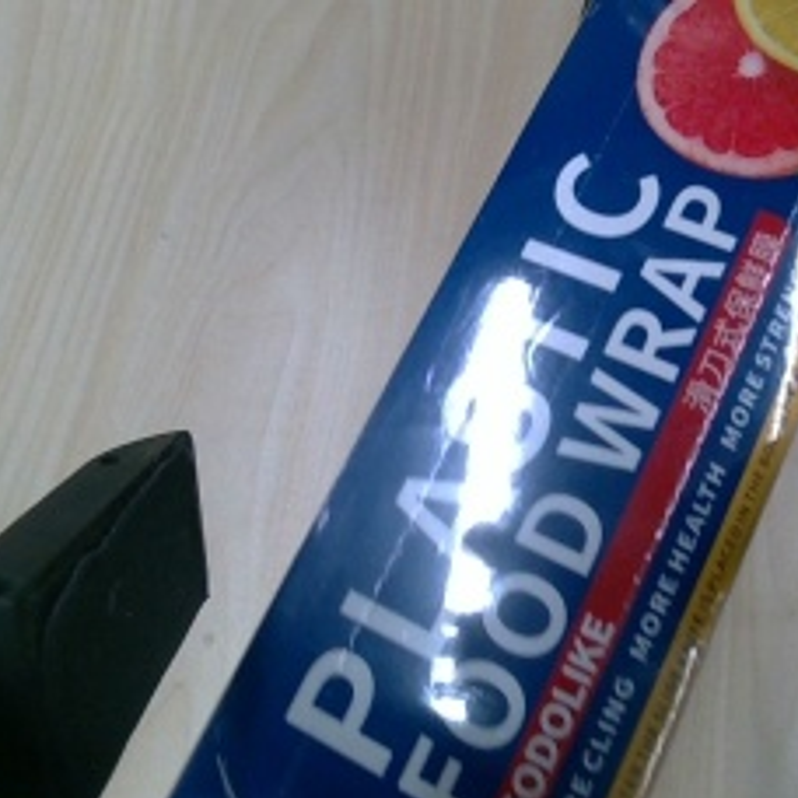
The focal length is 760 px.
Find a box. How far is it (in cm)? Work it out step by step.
Position in the image: (537, 488)
Endpoints: (411, 345), (754, 526)
Span in the image = √((754 - 411)² + (526 - 345)²) = 388 px
Actual span ≈ 5.0 cm
Depth = focal length × actual span / span in the image = 760 × 5.0 / 388 = 9.8 cm
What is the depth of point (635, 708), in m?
0.091
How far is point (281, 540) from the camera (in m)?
0.222
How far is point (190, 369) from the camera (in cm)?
23.2
